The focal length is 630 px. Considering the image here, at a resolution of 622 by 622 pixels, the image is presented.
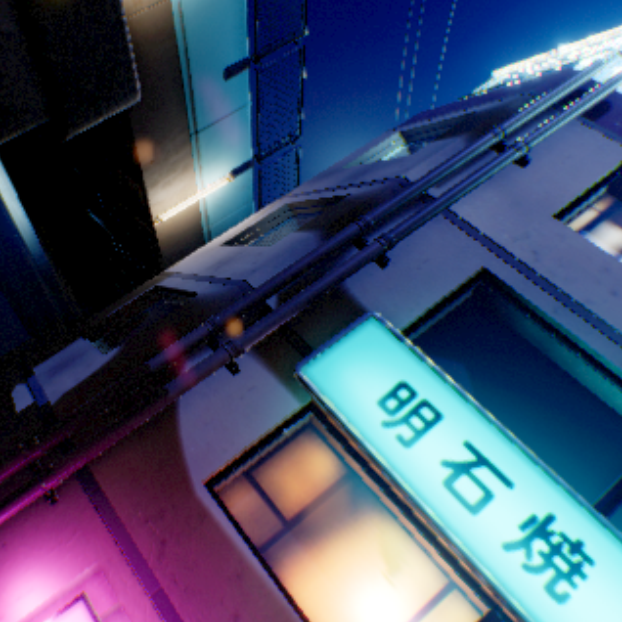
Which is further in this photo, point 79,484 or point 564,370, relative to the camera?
point 564,370

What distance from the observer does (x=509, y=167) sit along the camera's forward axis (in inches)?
388

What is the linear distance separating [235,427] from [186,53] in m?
6.28

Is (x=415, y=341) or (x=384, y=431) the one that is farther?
(x=415, y=341)

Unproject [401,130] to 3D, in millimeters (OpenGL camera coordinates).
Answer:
(1794, 3779, -13208)

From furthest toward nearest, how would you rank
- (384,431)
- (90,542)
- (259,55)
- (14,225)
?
1. (14,225)
2. (259,55)
3. (384,431)
4. (90,542)

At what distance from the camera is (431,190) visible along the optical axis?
31.3 ft

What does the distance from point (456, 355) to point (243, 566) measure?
13.0 ft

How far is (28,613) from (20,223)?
17807 mm

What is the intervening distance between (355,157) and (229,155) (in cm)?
256

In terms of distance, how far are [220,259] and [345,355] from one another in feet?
11.3

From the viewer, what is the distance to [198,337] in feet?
24.9

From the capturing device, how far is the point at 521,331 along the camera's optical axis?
9.08 meters

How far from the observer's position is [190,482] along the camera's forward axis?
7050 millimetres

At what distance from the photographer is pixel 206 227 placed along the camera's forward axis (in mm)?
13751

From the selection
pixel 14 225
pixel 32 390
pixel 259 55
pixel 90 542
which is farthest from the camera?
pixel 14 225

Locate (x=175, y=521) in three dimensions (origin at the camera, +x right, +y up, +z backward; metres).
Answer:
(-1.50, -2.25, -6.82)

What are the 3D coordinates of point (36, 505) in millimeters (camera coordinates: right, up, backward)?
(-3077, -2167, -6761)

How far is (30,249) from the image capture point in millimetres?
22271

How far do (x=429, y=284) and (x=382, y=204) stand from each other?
1.27m

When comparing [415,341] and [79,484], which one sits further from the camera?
[415,341]

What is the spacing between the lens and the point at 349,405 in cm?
757

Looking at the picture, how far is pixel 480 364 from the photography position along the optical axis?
8.83 metres
